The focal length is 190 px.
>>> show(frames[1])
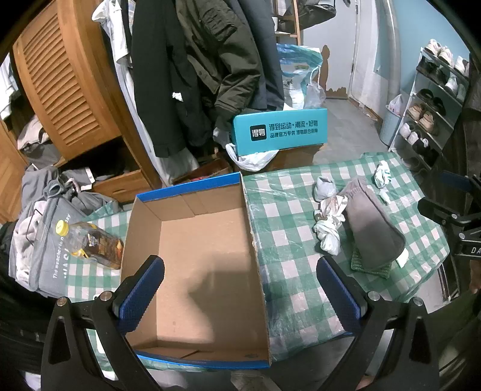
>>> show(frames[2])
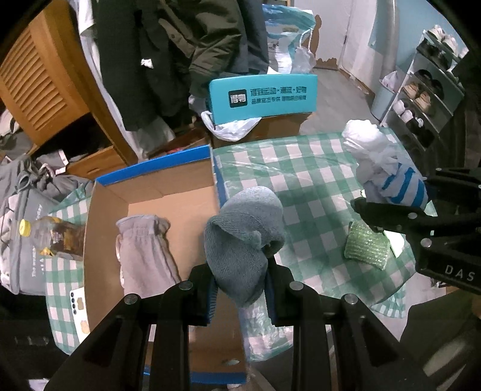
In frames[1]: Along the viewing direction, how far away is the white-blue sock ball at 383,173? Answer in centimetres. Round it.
40

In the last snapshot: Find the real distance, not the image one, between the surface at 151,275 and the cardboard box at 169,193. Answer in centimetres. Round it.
16

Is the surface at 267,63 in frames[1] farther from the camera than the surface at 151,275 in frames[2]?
yes

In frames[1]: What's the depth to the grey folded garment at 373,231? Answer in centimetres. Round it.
30

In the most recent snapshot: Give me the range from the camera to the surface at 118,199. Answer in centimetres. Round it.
32

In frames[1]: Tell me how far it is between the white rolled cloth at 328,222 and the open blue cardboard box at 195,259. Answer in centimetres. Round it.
28

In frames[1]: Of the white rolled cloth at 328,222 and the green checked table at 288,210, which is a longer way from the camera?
green checked table

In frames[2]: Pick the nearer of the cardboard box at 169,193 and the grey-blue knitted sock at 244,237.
grey-blue knitted sock

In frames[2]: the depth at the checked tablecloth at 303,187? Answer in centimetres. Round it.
36

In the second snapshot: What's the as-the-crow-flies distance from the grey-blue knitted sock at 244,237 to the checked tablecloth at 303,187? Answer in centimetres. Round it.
31

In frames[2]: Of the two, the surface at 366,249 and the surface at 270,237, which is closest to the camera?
surface at 270,237

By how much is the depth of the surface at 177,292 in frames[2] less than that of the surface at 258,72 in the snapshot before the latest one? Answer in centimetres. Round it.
35

